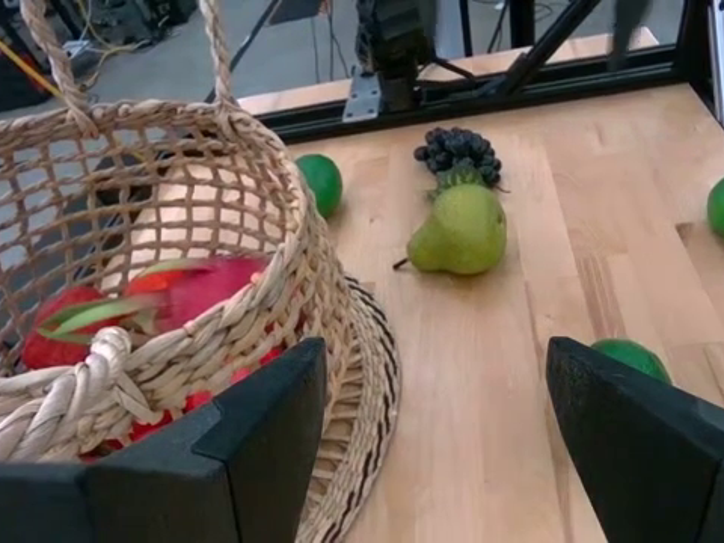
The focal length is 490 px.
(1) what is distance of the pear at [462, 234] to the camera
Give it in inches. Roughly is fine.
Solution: 16 in or so.
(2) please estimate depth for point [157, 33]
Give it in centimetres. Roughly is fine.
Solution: 438 cm or so.
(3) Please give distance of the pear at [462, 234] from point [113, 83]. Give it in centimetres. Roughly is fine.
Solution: Best guess: 419 cm.
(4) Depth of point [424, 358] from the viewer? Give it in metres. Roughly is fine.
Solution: About 0.40 m.
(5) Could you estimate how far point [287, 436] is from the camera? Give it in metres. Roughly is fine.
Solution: It's 0.08 m away.
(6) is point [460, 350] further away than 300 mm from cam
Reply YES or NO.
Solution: YES.
